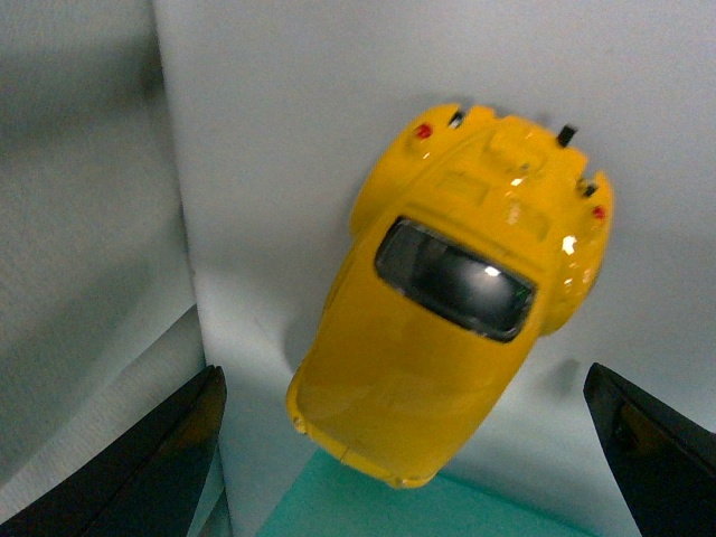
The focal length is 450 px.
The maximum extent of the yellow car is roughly 8 cm.
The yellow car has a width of 4 cm.
